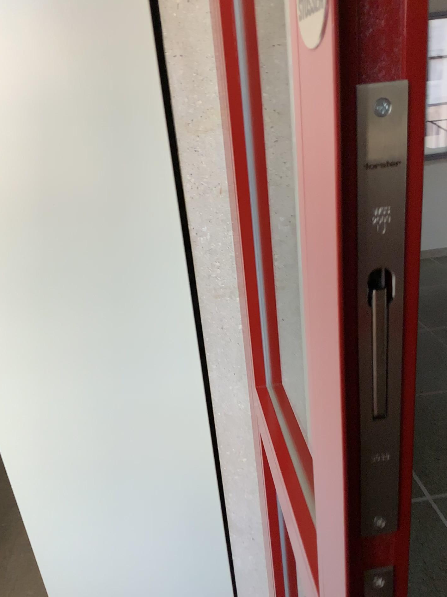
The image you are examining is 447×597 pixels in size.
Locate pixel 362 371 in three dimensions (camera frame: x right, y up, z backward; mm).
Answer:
(92, -48, -334)

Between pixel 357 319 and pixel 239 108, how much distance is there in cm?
49

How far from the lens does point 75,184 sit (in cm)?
100

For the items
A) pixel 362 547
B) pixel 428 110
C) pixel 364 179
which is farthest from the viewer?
pixel 428 110

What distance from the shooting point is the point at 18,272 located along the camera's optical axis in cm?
106

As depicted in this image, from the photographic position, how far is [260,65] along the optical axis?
835 millimetres

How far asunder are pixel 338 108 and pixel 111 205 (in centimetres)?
81

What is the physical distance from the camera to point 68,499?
4.19 feet

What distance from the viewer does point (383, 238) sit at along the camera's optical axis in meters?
0.31

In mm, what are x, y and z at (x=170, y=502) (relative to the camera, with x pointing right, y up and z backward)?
(-136, -523, -1305)

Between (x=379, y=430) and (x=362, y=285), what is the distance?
0.38 feet

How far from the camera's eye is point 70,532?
51.8 inches

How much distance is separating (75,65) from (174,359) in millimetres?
638

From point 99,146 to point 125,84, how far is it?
0.13m

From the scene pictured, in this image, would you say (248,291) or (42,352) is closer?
(248,291)

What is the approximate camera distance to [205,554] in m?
1.38

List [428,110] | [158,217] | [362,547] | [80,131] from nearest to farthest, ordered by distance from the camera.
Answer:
[362,547]
[80,131]
[158,217]
[428,110]

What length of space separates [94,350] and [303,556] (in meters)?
0.62

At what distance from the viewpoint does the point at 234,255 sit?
894 mm

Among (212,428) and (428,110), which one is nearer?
(212,428)

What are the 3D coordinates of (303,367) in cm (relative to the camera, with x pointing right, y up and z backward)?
(9, -8, -57)

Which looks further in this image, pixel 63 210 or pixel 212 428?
pixel 212 428

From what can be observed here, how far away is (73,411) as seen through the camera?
1.19 meters
